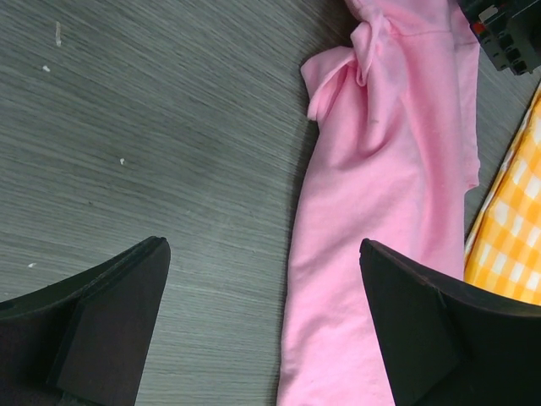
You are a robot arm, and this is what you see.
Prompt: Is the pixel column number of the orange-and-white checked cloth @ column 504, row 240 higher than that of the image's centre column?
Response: yes

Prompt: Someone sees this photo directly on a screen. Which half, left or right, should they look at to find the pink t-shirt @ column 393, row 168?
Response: right

